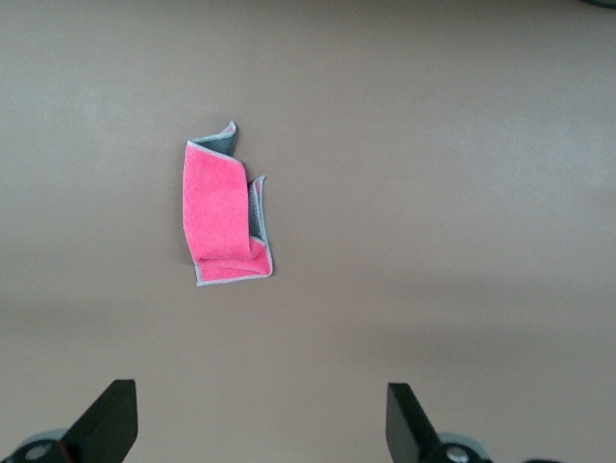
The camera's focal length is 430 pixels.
<question>Can you see the towel?</question>
<answer>yes</answer>
<question>In this picture, how far from the camera is the spot at pixel (119, 167)?</question>
<answer>55.2 centimetres</answer>
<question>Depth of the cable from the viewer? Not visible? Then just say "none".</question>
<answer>none</answer>
<question>How far are the spot at pixel (607, 353) and the spot at pixel (349, 23) from each other?</question>
<answer>57.1 centimetres</answer>
